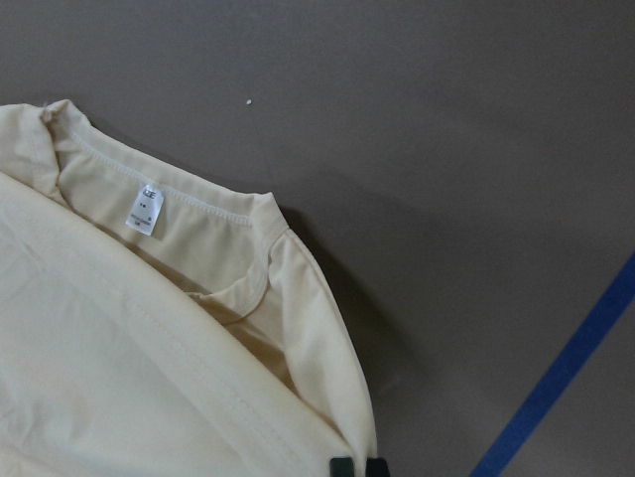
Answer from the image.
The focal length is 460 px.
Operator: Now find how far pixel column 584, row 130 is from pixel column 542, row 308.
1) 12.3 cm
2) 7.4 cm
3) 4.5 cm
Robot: 2
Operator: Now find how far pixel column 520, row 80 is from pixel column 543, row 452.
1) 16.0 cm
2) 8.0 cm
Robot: 1
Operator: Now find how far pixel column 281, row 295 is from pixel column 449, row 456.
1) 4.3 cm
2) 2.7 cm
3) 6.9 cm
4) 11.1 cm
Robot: 4
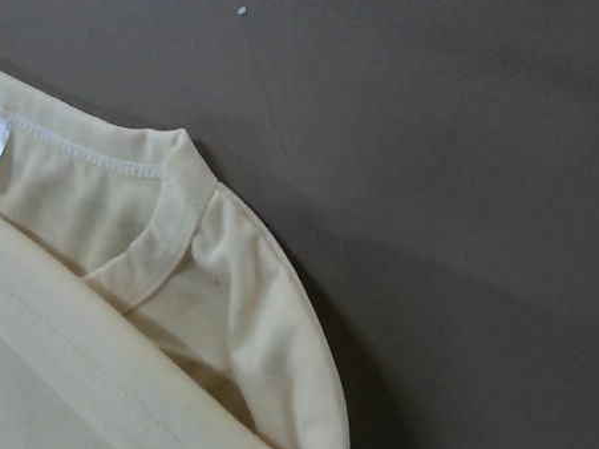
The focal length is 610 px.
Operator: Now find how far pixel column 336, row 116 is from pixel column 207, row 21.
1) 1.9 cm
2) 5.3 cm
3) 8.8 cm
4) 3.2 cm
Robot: 2
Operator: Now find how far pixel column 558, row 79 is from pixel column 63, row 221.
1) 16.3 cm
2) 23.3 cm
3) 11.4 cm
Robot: 1
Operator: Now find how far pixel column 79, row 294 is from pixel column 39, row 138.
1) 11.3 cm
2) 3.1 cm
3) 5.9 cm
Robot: 3
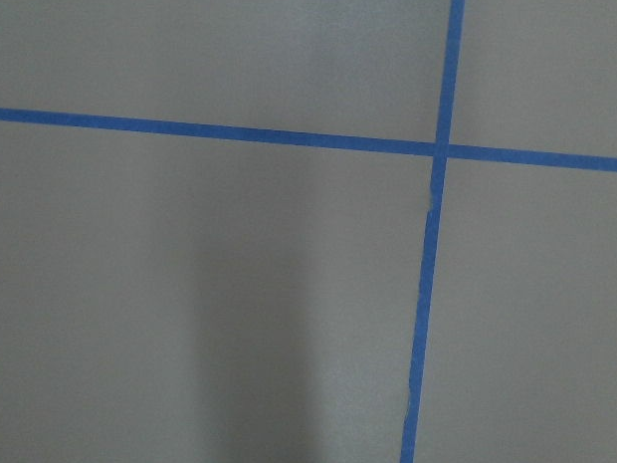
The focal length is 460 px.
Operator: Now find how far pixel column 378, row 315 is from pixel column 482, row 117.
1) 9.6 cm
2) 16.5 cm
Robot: 2
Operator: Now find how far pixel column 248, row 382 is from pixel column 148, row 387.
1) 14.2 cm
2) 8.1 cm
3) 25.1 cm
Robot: 2
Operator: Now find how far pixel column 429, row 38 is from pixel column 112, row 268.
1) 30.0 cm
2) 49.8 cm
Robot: 1
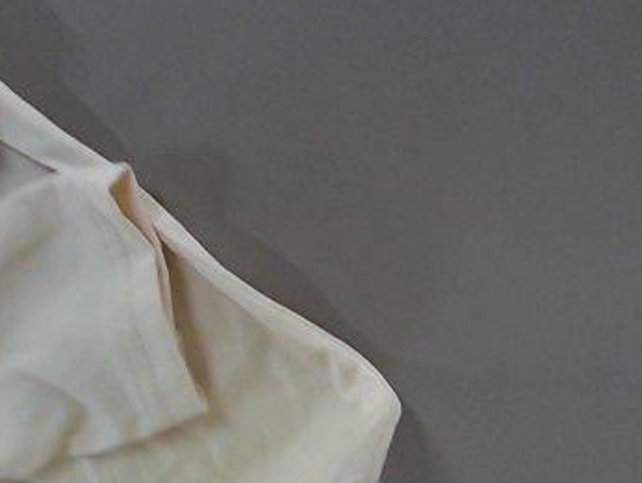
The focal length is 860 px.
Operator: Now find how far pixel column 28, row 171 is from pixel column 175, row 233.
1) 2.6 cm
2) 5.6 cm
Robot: 2
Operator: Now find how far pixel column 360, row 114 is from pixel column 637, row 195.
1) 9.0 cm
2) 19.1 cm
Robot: 1
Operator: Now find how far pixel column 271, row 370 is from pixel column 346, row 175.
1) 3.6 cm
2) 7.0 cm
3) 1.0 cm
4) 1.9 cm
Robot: 2
